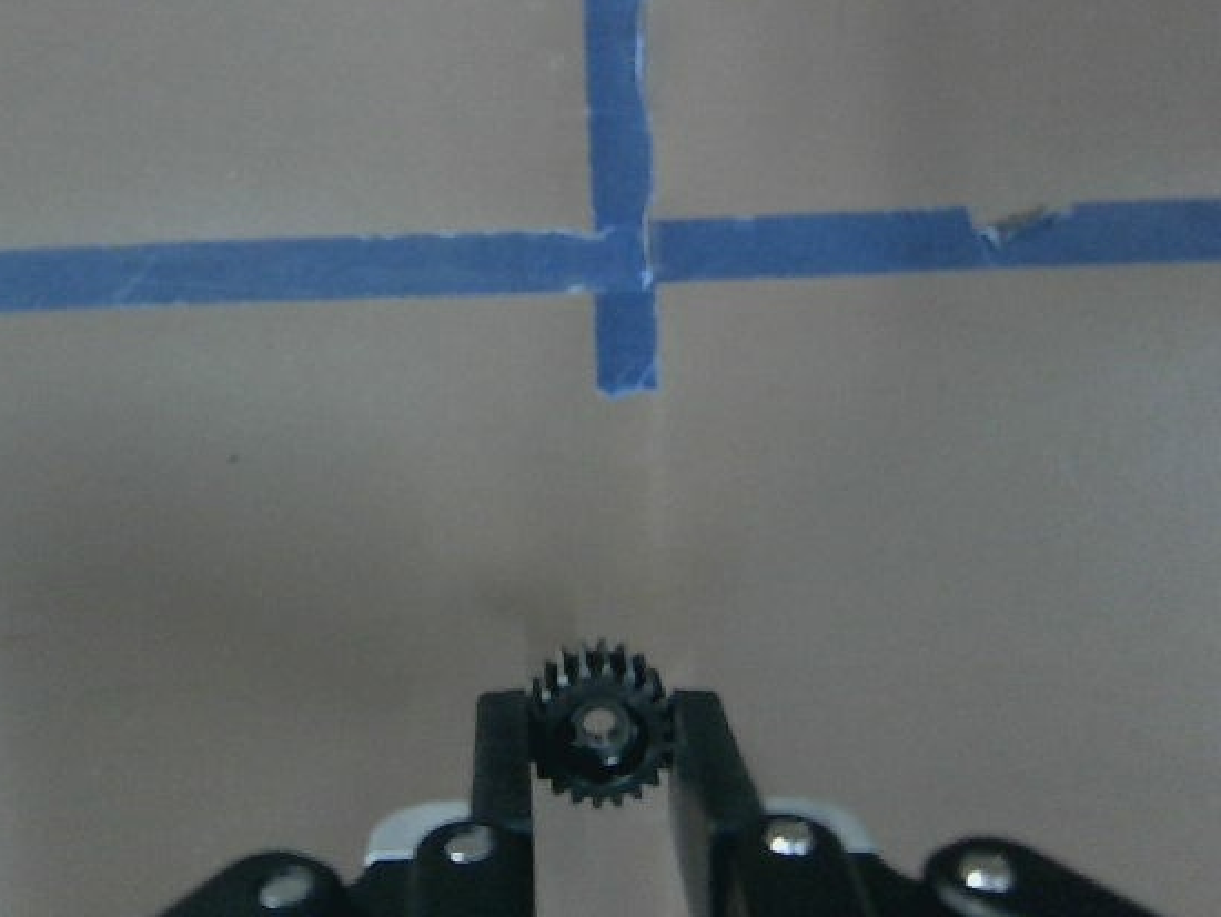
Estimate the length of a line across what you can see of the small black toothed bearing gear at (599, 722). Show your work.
Physical span ≈ 2.0 cm
Opposite edges: (531, 722), (671, 722)
Span in pixels = 671 - 531 = 140 px
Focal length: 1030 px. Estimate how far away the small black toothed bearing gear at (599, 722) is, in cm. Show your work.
Depth = focal length * physical span / span in pixels = 1030 * 2.0 / 140 = 14.7 cm
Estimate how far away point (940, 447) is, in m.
0.17
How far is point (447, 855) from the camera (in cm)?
11.0
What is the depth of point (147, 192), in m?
0.17
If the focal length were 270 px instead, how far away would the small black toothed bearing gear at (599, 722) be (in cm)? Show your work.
Depth = focal length * physical span / span in pixels = 270 * 2.0 / 140 = 3.9 cm
